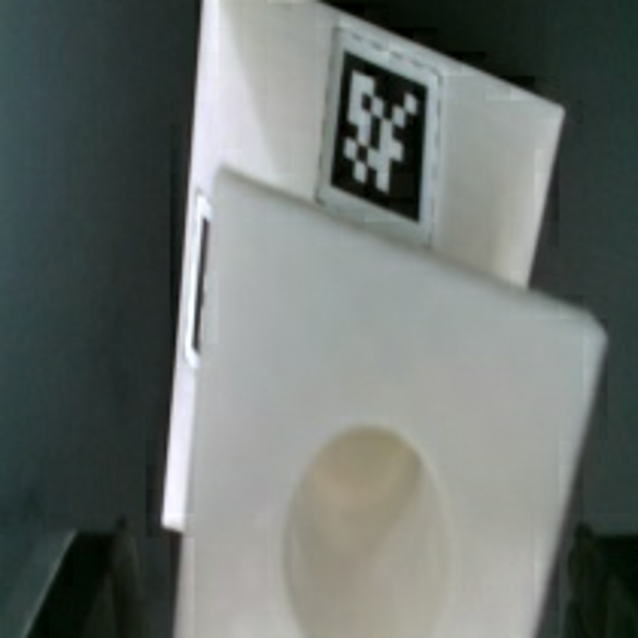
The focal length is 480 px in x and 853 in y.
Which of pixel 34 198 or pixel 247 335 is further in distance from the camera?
pixel 34 198

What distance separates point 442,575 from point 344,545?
1.9 centimetres

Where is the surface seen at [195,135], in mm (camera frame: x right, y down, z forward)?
(-32, -27, 123)

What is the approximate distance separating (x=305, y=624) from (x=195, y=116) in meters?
0.078

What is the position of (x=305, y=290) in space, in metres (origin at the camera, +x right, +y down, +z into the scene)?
(-0.002, -0.002, 0.067)

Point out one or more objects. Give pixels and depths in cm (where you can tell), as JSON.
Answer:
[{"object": "tag", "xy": [387, 126], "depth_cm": 10.8}, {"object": "round socket", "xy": [372, 533]}]

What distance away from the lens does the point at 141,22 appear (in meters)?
0.122

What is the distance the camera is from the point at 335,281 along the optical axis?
6.7cm

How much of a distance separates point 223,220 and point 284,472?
0.023 meters

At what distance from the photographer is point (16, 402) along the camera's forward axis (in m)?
0.140

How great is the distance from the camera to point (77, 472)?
0.474 feet

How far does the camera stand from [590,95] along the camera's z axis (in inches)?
4.93

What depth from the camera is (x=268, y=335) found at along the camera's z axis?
6.8 cm

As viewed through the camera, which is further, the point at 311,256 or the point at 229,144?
the point at 229,144

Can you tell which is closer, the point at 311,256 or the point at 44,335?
the point at 311,256

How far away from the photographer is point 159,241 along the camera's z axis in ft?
0.433

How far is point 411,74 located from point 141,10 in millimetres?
68

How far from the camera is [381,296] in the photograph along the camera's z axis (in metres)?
0.067
